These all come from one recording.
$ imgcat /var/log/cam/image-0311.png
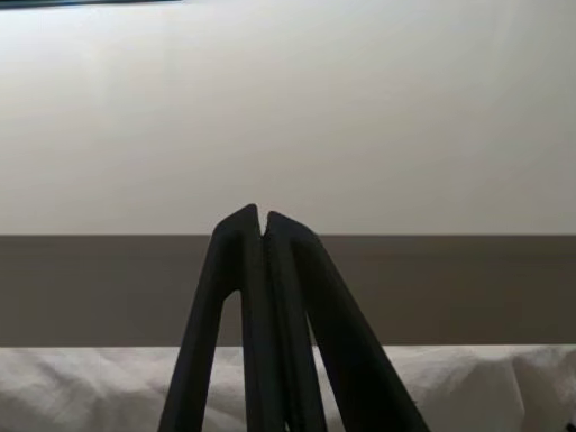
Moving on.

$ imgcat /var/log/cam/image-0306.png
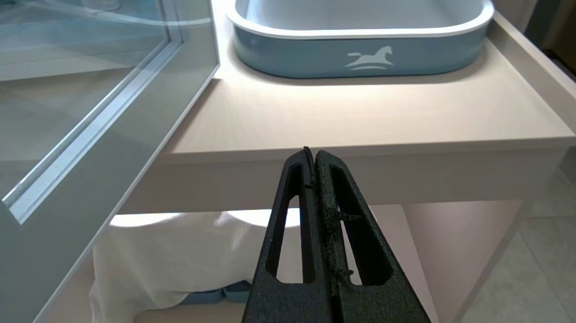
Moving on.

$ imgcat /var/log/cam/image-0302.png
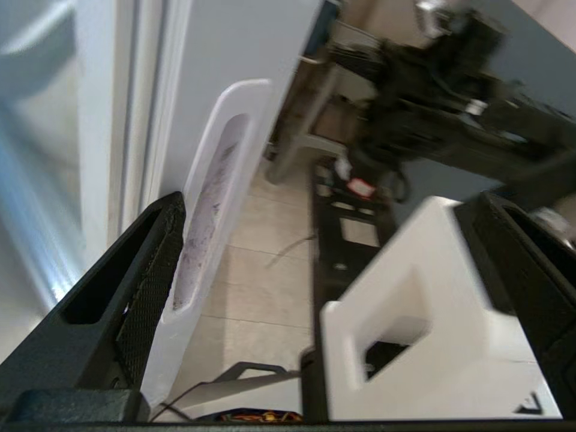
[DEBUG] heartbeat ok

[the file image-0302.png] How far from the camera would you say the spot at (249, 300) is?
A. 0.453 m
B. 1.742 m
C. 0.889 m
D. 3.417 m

B

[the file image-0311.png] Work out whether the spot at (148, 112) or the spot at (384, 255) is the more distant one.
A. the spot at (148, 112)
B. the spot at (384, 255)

A

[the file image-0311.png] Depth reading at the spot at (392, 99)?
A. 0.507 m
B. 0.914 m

A

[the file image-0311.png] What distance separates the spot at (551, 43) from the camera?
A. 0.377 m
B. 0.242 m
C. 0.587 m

C

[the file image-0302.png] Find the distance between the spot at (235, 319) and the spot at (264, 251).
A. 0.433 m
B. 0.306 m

A

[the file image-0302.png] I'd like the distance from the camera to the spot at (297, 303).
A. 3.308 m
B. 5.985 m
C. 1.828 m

C

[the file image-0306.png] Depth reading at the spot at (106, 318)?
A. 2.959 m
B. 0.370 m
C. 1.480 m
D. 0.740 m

D

